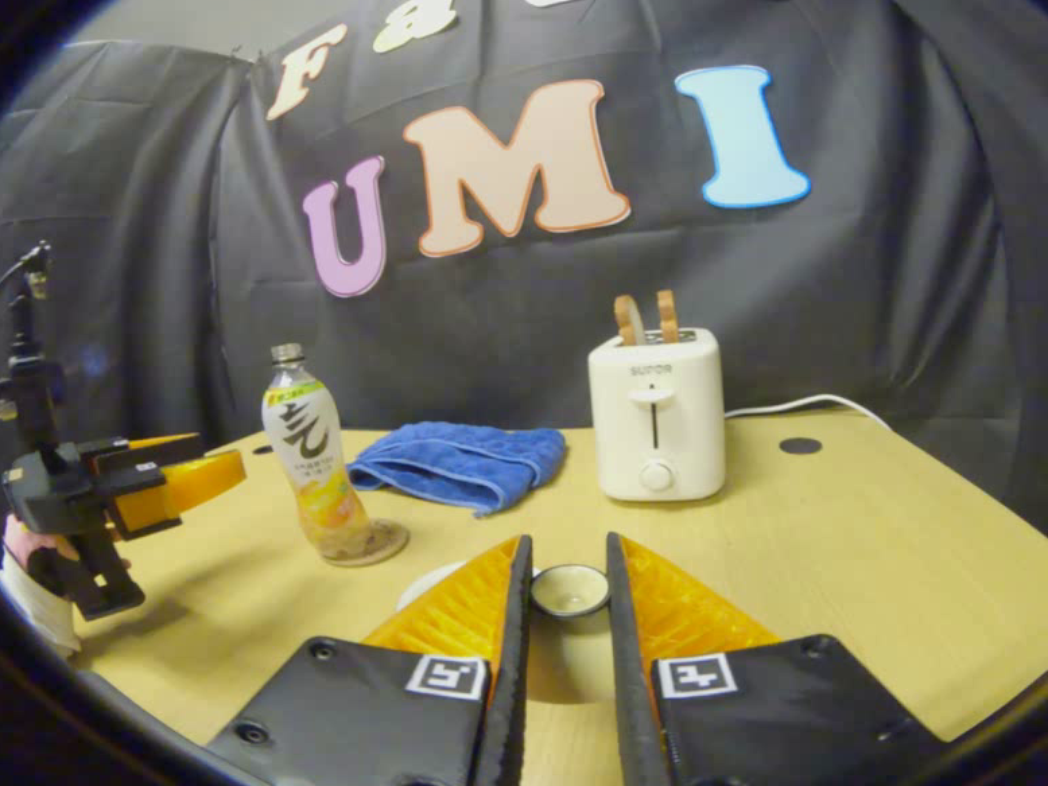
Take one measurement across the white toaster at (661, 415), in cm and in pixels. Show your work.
Real size ≈ 12.8 cm
Opposite edges: (593, 421), (722, 411)
Size in the image = sqrt((722 - 593)^2 + (421 - 411)^2) = 129 px
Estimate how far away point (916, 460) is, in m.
0.37
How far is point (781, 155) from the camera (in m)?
0.56
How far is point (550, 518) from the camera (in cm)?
41.7
